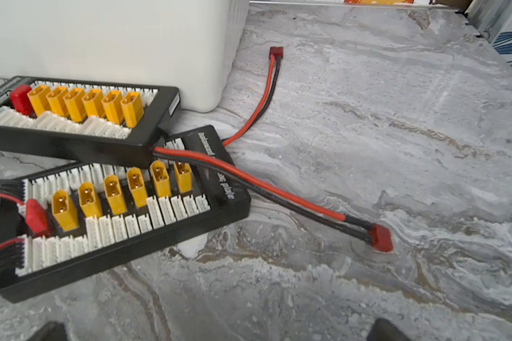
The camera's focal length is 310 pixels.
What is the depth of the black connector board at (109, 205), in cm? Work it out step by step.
True span ≈ 6.4 cm
Edges: (94, 163), (129, 261)
Span in the image = √((129 − 94)² + (261 − 163)²) = 104 px
Depth = focal length × true span ÷ span in the image = 310 × 6.4 ÷ 104 = 19.1 cm
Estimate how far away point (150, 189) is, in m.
0.190
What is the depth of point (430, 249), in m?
0.184
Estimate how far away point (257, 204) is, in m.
0.203
